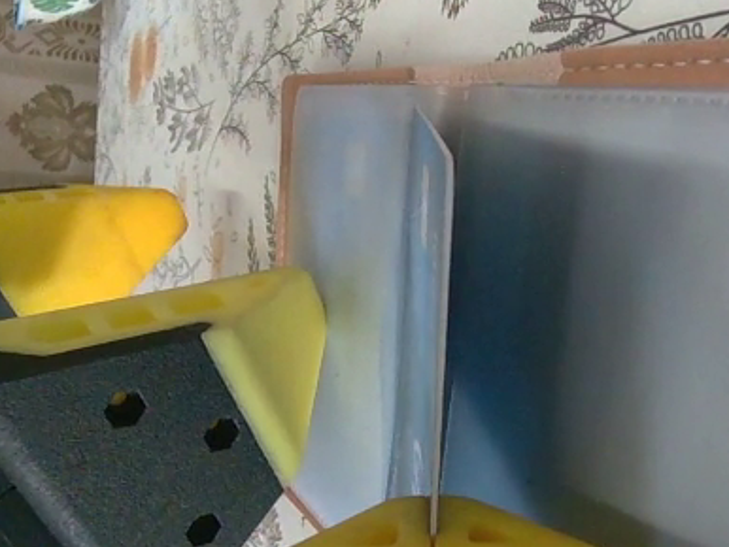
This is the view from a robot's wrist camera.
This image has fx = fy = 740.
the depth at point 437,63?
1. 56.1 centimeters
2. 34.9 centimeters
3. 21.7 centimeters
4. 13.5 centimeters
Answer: 4
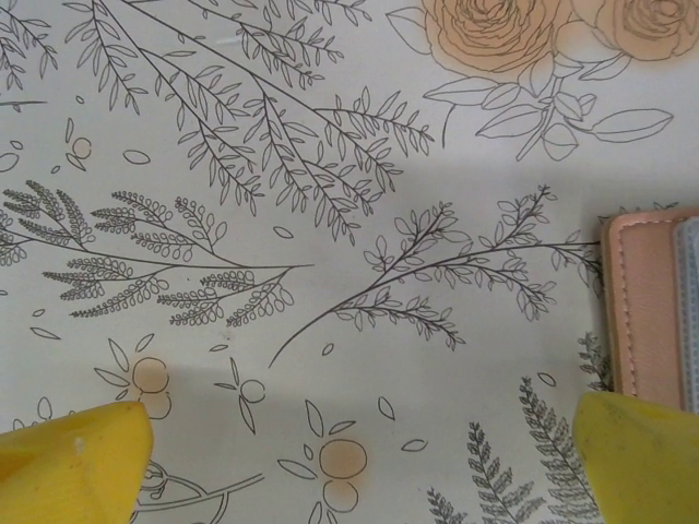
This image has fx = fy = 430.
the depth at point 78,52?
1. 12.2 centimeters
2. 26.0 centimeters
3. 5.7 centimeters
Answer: 1
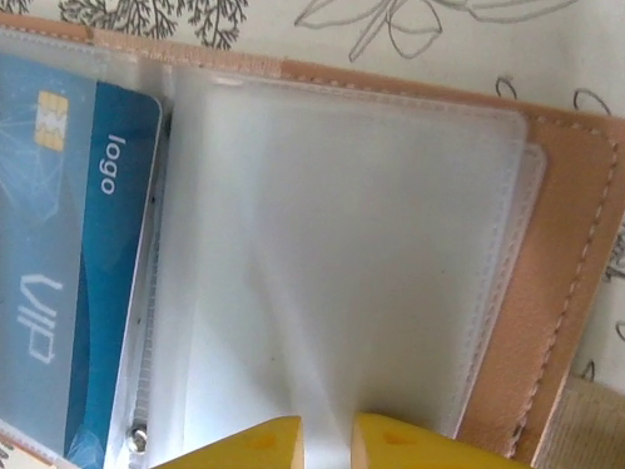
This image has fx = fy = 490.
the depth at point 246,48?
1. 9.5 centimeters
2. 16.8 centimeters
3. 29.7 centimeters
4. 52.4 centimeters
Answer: 1
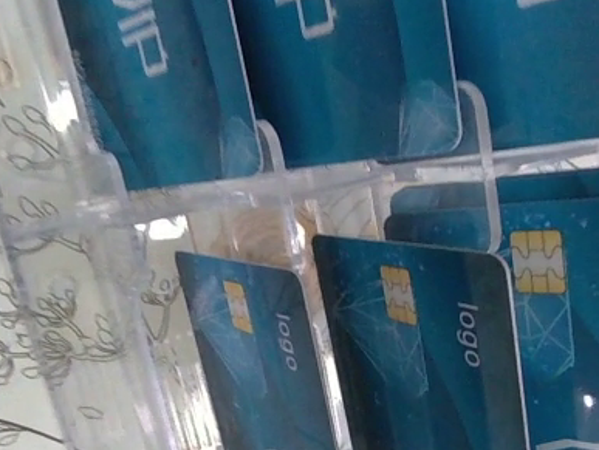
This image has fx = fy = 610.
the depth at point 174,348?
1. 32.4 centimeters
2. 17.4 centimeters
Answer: 2
